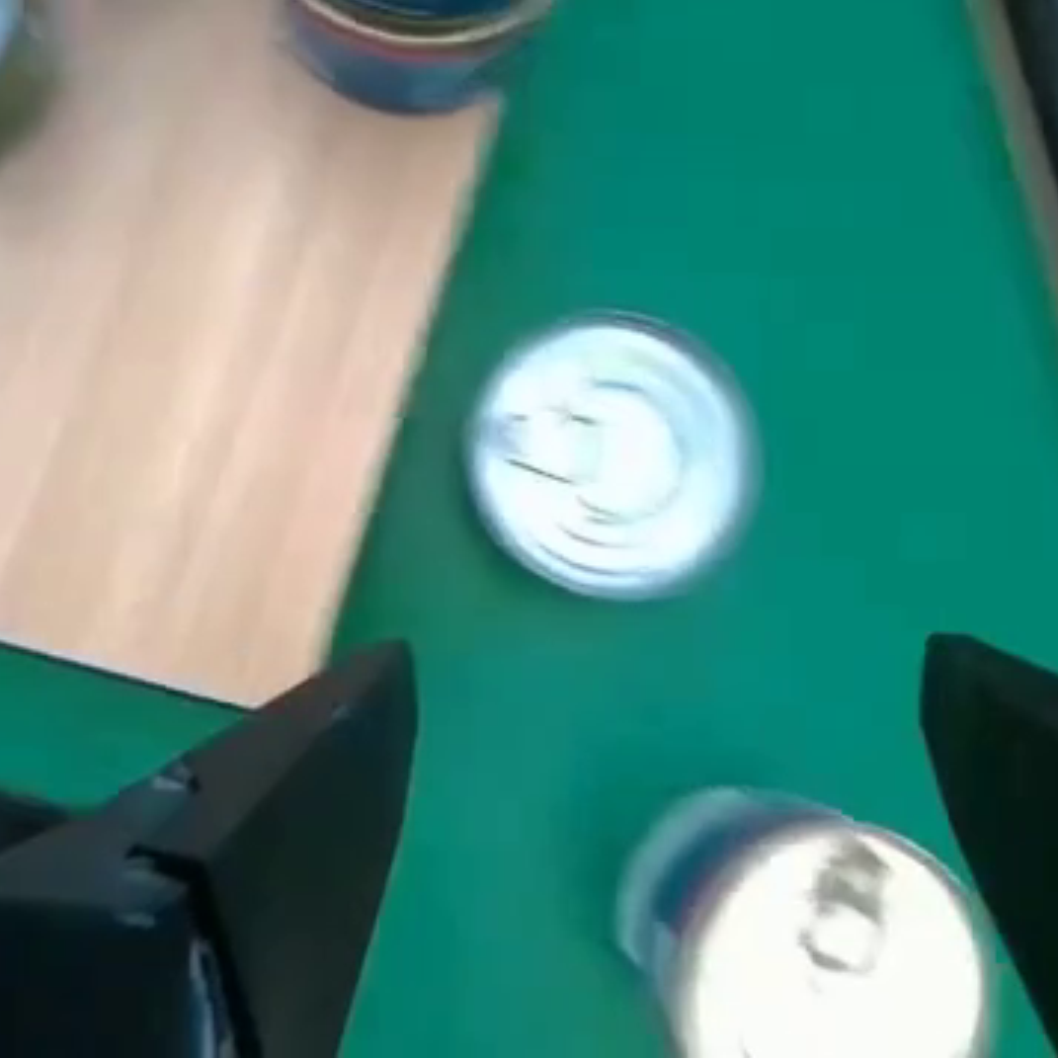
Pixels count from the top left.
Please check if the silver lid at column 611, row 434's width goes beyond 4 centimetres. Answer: Yes.
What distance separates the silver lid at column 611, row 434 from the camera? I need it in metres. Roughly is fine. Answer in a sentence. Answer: Measured from the camera, the silver lid at column 611, row 434 is 0.29 metres away.
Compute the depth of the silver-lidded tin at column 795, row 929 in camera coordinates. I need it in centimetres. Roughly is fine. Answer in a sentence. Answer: From where the picture was taken, the silver-lidded tin at column 795, row 929 is about 25 centimetres away.
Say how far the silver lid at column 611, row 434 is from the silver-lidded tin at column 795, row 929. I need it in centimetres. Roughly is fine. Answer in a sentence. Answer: The Euclidean distance from the silver lid at column 611, row 434 to the silver-lidded tin at column 795, row 929 measures 15 centimetres.
